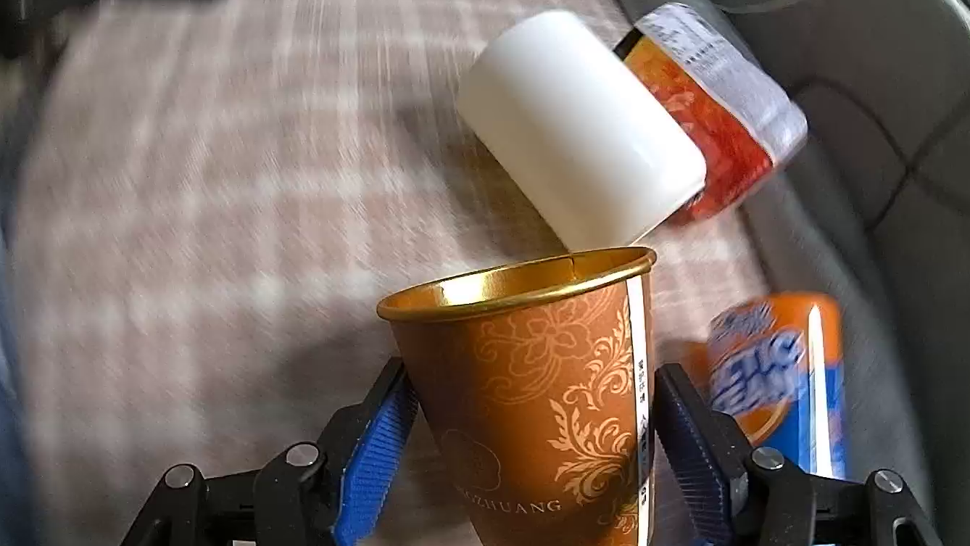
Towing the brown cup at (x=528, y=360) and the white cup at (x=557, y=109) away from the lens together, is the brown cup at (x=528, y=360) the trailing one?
yes
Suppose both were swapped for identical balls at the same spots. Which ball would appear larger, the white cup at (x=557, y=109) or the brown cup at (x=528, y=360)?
the brown cup
